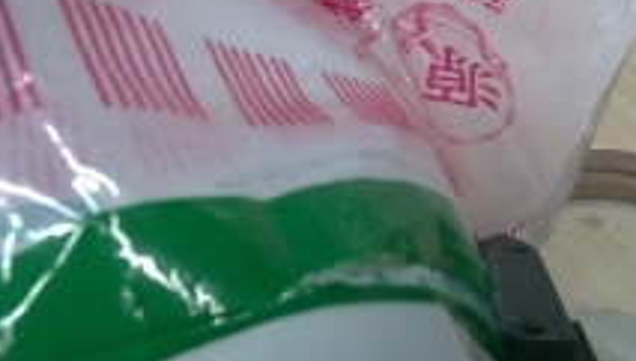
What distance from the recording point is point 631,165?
132 mm

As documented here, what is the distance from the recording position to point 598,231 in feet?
0.447

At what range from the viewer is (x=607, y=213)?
5.37 inches

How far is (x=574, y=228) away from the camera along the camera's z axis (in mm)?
140
